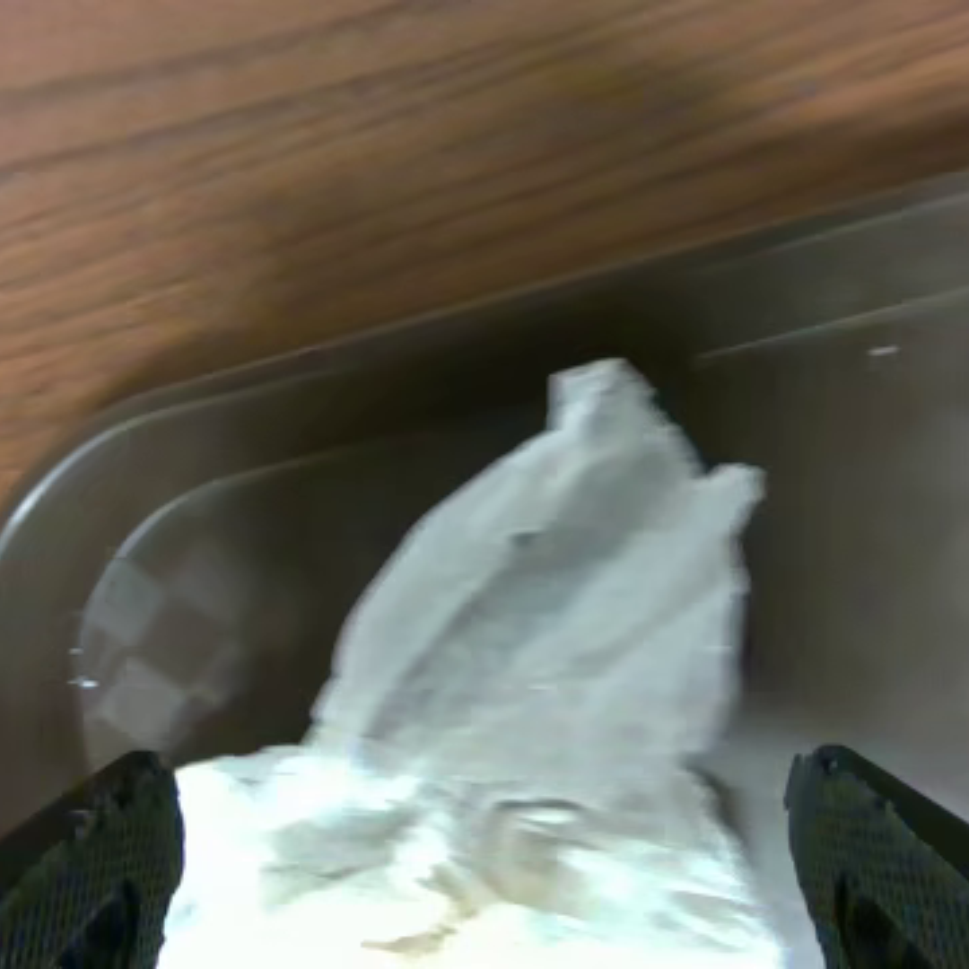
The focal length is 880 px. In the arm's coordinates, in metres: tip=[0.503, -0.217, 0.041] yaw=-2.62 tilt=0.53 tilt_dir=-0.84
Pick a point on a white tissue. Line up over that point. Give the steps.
White tissue: at (480, 830)
Going straight down, the gripper lands at: (484, 761)
Error right in the image ≈ -0.001 m
Error up in the image ≈ -0.010 m
Image right, in the arm's axes = (cos(yaw), sin(yaw)) = (cos(-2.62), sin(-2.62)) = (-0.867, -0.498)
Image up, in the arm's axes = (-sin(yaw), cos(yaw)) = (0.498, -0.867)
Move = error right × image right + error up × image up = -0.001 × (-0.867, -0.498) + (-0.010) × (0.498, -0.867) = (-0.004, 0.009) m
New position = tip + move = (0.503, -0.217) + (-0.004, 0.009) = (0.499, -0.208) m
Length of the move = √((-0.004)² + 0.009²) = 0.010 m
Lined up before moving (within 0.02 m)? 0.010 < 0.02, so yes
